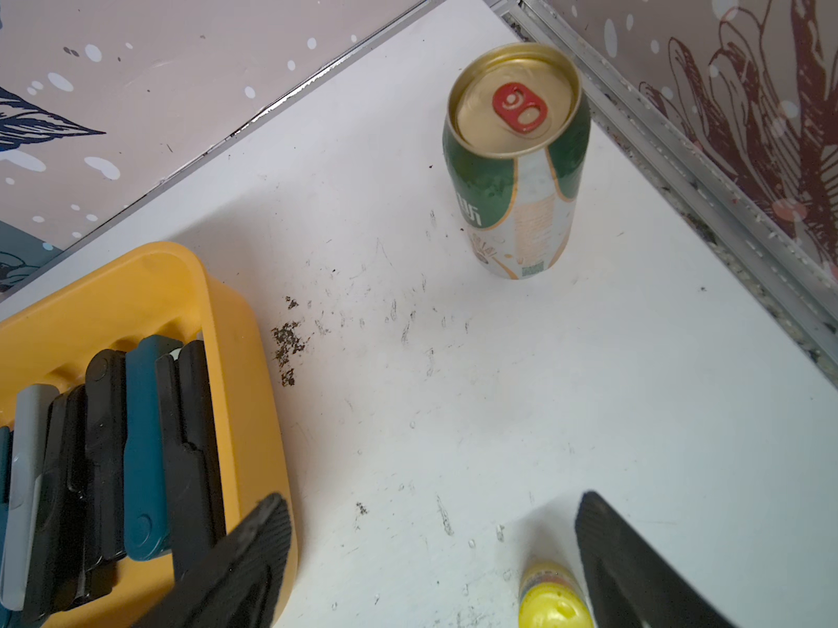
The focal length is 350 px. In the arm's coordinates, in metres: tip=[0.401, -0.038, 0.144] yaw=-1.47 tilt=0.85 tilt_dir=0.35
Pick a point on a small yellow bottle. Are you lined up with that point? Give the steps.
Small yellow bottle: pixel (552, 607)
Where the gripper would land if lowered straight down: (492, 476)
Error right in the picture ≈ 0.028 m
Error up in the picture ≈ -0.048 m
Picture right, in the arm's axes = (cos(yaw), sin(yaw)) = (cos(-1.47), sin(-1.47)) = (0.101, -0.995)
Picture up, in the arm's axes = (-sin(yaw), cos(yaw)) = (0.995, 0.101)
Move = error right * picture right + error up * picture up = 0.028 * (0.101, -0.995) + (-0.048) * (0.995, 0.101) = (-0.045, -0.033) m
Target = tip + move = (0.401, -0.038) + (-0.045, -0.033) = (0.356, -0.071) m
Length of the move = sqrt((-0.045)^2 + (-0.033)^2) = 0.056 m
Lined up (within 0.02 m)? 0.056 >= 0.02, so no
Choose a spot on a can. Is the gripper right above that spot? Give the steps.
Can: pixel (517, 119)
Where the gripper would land if lowered straight down: (492, 476)
Error right in the picture ≈ 0.029 m
Error up in the picture ≈ 0.132 m
Picture right, in the arm's axes = (cos(yaw), sin(yaw)) = (cos(-1.47), sin(-1.47)) = (0.101, -0.995)
Picture up, in the arm's axes = (-sin(yaw), cos(yaw)) = (0.995, 0.101)
Move = error right * picture right + error up * picture up = 0.029 * (0.101, -0.995) + 0.132 * (0.995, 0.101) = (0.134, -0.016) m
Target = tip + move = (0.401, -0.038) + (0.134, -0.016) = (0.535, -0.054) m
Length of the move = sqrt(0.134^2 + (-0.016)^2) = 0.135 m
Lined up (within 0.02 m)? 0.135 >= 0.02, so no
